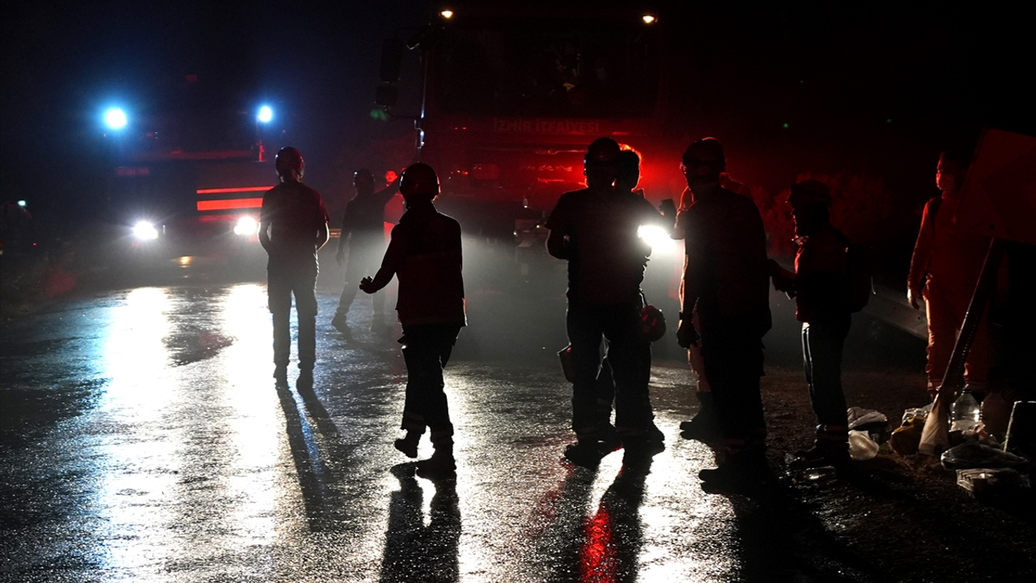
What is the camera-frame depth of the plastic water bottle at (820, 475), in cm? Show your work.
Edges: (800, 476), (837, 473)
Real span across the line of sight ≈ 18.5 cm
Apparent span = √((837 - 800)² + (476 - 473)²) = 37 px
Focal length ≈ 1210 px
Depth = focal length × real span / apparent span = 1210 × 18.5 / 37 = 605.0 cm
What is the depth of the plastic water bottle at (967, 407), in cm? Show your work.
Edges: (965, 389), (965, 420)
Real span across the line of sight ≈ 17.9 cm
Apparent span = 420 - 389 = 31 px
Depth = focal length × real span / apparent span = 1210 × 17.9 / 31 = 698.7 cm
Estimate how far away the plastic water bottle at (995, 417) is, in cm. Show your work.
Edges: (996, 392), (996, 437)
Real span across the line of sight ≈ 25.2 cm
Apparent span = 437 - 392 = 45 px
Depth = focal length × real span / apparent span = 1210 × 25.2 / 45 = 677.6 cm
